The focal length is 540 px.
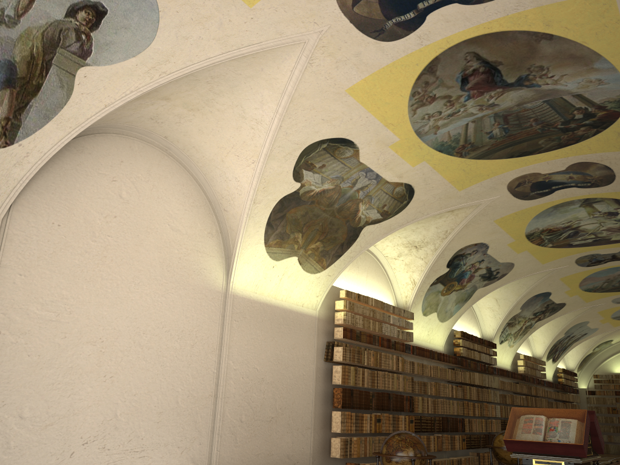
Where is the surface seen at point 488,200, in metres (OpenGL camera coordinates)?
(4.75, 0.85, -14.29)

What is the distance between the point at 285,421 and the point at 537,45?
9.02 metres

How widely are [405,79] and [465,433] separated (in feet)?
51.0

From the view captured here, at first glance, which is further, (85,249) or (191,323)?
(191,323)

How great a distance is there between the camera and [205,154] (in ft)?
35.0

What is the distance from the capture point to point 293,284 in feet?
42.1

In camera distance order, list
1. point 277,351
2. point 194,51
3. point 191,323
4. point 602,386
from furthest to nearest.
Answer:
1. point 602,386
2. point 277,351
3. point 191,323
4. point 194,51

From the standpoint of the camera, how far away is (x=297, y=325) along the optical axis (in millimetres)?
12937

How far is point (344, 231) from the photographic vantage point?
13.2m

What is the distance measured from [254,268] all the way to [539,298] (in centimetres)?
1579

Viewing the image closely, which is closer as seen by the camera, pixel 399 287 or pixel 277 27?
pixel 277 27

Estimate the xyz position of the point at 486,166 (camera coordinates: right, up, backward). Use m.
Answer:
(4.14, 1.55, -12.65)

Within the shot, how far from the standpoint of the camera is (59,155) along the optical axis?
8.77 meters

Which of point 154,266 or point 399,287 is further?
point 399,287

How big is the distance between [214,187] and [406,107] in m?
4.18

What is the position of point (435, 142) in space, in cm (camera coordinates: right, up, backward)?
(267, 192, -1147)

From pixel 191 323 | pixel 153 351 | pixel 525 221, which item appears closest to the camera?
pixel 153 351

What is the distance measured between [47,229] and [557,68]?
8731 millimetres

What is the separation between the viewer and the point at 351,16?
812 centimetres

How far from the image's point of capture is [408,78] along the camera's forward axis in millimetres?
9525

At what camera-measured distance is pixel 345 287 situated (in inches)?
594

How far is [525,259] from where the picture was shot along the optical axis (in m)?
18.7

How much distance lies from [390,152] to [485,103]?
7.12ft
